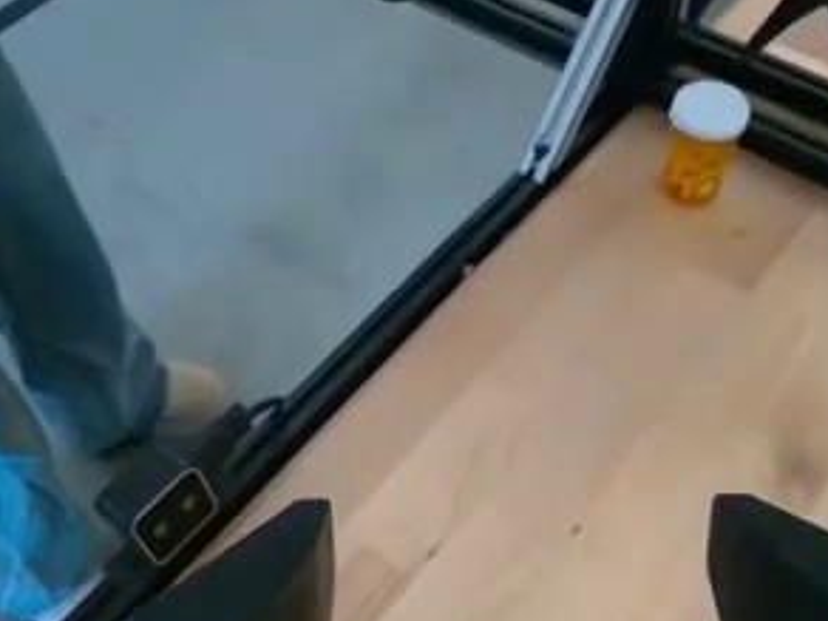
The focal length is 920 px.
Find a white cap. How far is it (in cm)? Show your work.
Pixel: (713, 109)
Edge pixels: (670, 110), (750, 110)
Apparent size = 750 - 670 = 80 px
Actual size ≈ 4.7 cm
Distance = focal length * actual size / apparent size = 920 * 4.7 / 80 = 54.0 cm
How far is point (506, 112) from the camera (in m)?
1.766
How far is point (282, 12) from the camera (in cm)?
197.7
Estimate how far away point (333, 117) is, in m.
1.786
